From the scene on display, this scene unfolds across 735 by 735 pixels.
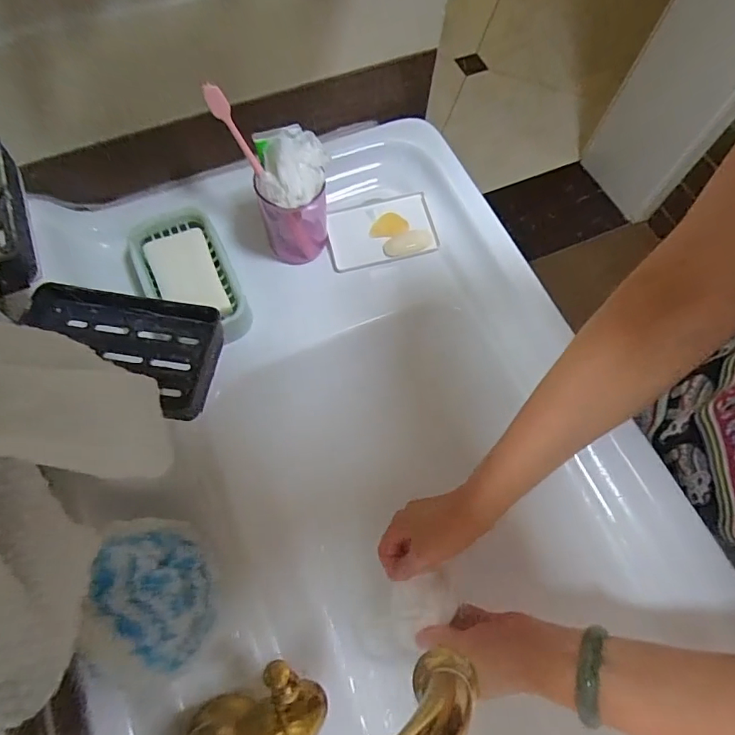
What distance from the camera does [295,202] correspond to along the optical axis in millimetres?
433

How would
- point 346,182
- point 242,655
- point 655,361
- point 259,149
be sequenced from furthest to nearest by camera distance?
point 346,182
point 259,149
point 242,655
point 655,361

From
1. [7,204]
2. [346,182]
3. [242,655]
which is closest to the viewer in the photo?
[7,204]

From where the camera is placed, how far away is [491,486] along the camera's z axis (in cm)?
41.4

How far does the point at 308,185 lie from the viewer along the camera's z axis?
437 millimetres

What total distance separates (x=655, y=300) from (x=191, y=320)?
1.061 ft

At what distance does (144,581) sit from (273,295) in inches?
11.83

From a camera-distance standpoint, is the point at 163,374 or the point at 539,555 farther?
the point at 539,555

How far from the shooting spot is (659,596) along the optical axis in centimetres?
42.1

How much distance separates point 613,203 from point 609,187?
6.7 cm

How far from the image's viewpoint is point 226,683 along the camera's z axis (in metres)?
0.375

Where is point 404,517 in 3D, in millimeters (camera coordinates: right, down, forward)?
(35, 144, 456)

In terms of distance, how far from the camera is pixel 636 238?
1.481 metres

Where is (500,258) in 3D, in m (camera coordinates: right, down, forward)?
(0.142, -0.116, 0.506)

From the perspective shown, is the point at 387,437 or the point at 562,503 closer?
the point at 562,503

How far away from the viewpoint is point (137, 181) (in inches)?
19.98

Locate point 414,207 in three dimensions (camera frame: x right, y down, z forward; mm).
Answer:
(53, -182, 543)

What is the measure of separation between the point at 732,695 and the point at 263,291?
0.484m

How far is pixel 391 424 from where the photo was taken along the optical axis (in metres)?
0.549

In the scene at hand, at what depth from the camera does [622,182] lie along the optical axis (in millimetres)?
1593

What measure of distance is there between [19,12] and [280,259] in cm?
27.5

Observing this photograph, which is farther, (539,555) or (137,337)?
(539,555)

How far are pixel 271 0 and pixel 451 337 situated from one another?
1.156 feet
